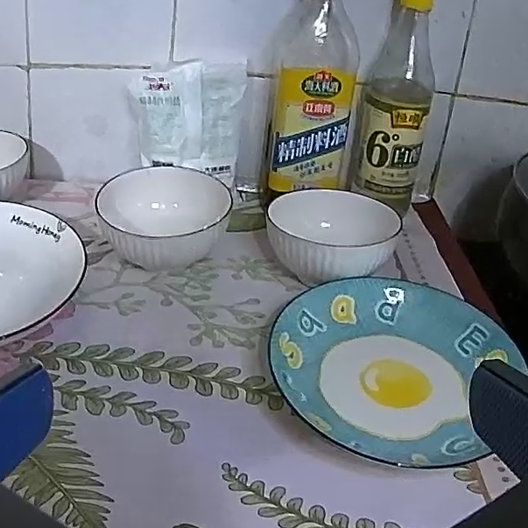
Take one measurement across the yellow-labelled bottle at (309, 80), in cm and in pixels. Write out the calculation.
True size ~ 7.6 cm
Edges: (276, 79), (355, 83)
Apparent size = sqrt((355 - 276)**2 + (83 - 79)**2) = 79 px
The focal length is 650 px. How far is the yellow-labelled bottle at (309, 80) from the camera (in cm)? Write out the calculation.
Depth = focal length * true size / apparent size = 650 * 7.6 / 79 = 62.5 cm
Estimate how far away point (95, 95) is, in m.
0.67
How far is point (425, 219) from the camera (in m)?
0.71
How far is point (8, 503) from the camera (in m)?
0.06
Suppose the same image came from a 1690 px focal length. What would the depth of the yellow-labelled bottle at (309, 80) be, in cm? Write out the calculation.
Depth = focal length * true size / apparent size = 1690 * 7.6 / 79 = 162.6 cm
